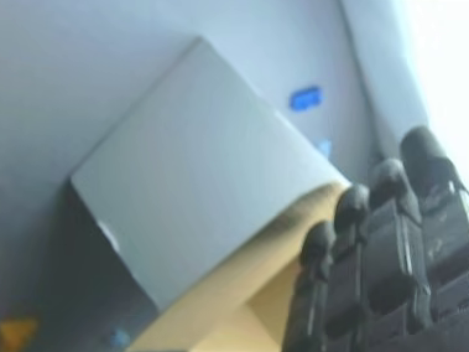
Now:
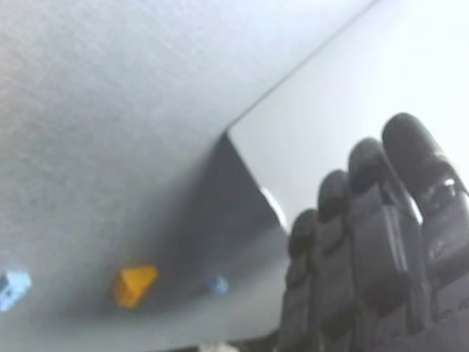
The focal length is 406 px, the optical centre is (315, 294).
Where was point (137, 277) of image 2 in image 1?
[16, 330]
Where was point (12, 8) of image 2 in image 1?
out of view
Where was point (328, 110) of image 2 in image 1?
[147, 150]
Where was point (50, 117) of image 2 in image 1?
out of view
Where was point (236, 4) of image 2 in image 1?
[42, 70]
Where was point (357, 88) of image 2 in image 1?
[168, 131]
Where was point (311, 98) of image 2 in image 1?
[134, 143]
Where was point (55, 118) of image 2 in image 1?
out of view
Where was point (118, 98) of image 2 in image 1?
out of view
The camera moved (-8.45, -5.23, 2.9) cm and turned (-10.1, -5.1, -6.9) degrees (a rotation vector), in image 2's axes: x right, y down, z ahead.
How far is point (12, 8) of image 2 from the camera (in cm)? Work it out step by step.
In image 1: out of view, so can't triangulate
Depth ≈ 14.7 cm
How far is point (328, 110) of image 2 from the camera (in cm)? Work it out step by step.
In image 1: (147, 150)
Lens distortion: small
With the camera's turn undone = (147, 150) rotated by (10.1, 5.1, 6.9) degrees = (199, 51)
Shift in x = 199 − 328 = -129 px
Pixels from centre = 199 − 315 = -116 px
Depth = (focal length × move right − pixels from centre × move ahead) ÷ shift = (406 × (-8.45) − (-116) × 2.9) ÷ (-129) = (-3430.7 − (-336.4)) ÷ (-129) = -3094.3 ÷ (-129) = 24.0 cm
